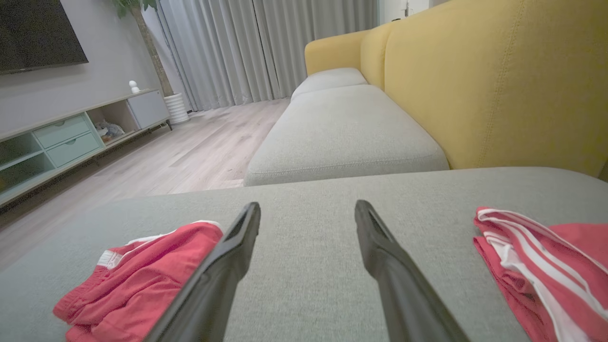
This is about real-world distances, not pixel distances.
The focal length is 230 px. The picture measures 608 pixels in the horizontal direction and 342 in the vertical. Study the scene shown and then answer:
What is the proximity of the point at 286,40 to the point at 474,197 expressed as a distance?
11.751 feet

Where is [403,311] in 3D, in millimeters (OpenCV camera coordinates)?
(27, 34, 64)

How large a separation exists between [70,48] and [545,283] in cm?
321.9

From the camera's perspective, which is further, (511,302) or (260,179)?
(260,179)

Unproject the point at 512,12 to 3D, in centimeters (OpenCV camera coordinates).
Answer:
(37.8, -32.2, 39.9)

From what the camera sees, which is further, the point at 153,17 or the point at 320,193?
the point at 153,17

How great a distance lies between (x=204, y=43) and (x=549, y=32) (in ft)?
12.88

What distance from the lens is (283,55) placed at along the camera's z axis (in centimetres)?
330.6

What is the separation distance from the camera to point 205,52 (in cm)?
337.1

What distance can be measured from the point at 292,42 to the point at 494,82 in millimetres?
3371

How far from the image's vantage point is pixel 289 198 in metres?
0.42

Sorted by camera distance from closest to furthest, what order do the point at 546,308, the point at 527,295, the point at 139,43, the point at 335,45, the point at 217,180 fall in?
the point at 546,308 → the point at 527,295 → the point at 217,180 → the point at 335,45 → the point at 139,43

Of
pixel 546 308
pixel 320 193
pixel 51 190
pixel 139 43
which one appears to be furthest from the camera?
pixel 139 43

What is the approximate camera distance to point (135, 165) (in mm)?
1967

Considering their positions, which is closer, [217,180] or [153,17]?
[217,180]

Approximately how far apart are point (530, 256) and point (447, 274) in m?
0.07

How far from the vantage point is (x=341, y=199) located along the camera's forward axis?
38.4 centimetres

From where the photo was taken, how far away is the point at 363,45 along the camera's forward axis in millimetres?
2120

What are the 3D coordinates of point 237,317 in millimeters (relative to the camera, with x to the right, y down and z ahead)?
(-68, 129, 237)

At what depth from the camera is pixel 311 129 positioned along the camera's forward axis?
0.77m

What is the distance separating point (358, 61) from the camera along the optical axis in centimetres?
248.7

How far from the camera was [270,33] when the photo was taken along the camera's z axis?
10.431ft

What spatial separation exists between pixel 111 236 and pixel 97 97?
2779mm
